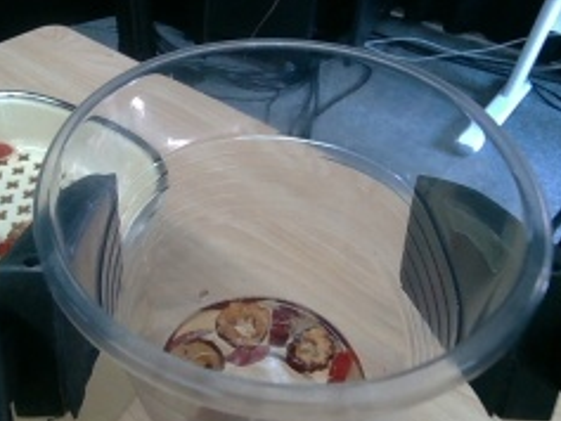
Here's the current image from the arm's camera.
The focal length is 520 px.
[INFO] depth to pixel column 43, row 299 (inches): 2.7
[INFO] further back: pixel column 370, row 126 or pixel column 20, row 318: pixel column 370, row 126
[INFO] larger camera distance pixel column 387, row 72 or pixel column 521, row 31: pixel column 521, row 31
